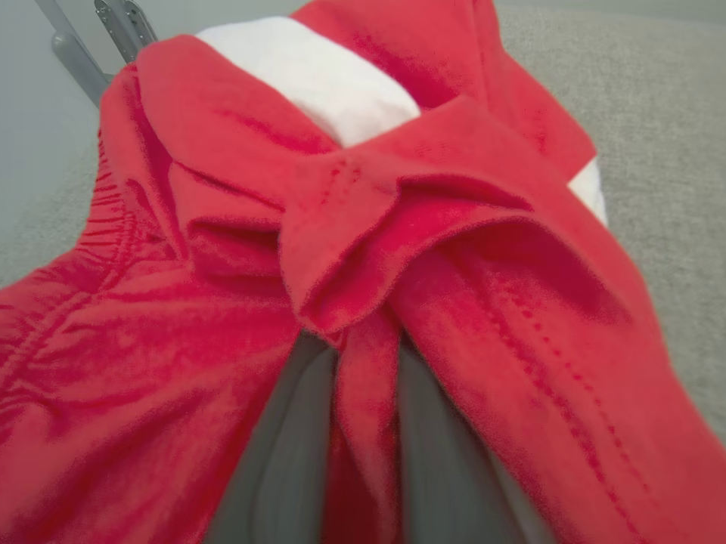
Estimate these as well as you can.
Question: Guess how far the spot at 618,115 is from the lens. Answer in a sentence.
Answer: I'd say 9.6 centimetres.

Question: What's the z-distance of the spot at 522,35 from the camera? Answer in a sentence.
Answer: The camera is 12.1 centimetres from the spot at 522,35.

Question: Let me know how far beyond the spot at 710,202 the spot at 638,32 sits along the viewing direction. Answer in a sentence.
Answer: The gap is 3.6 centimetres.

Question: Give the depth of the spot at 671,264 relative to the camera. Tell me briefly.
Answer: About 7.4 centimetres from the camera.

